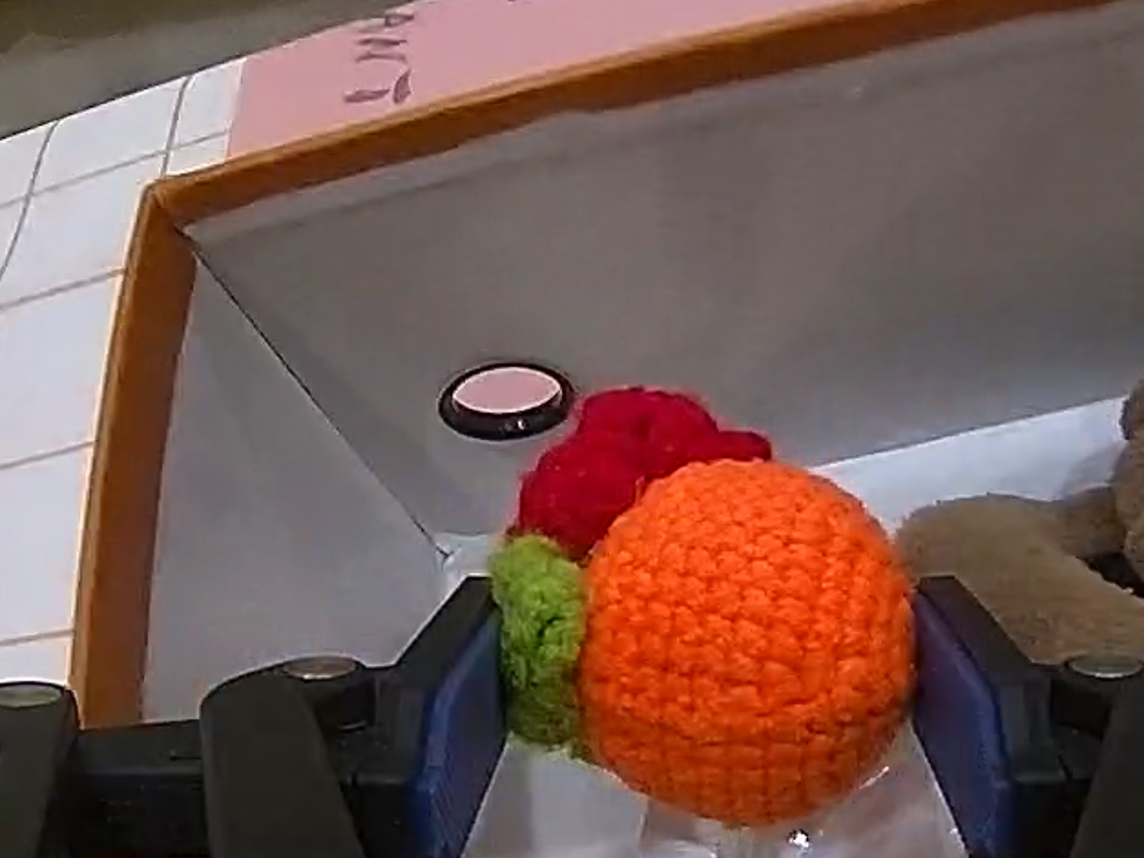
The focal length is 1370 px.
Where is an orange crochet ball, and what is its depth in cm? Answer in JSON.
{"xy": [745, 663], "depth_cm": 12.6}
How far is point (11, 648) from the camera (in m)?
0.27
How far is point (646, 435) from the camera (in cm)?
15.3
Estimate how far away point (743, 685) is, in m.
0.13
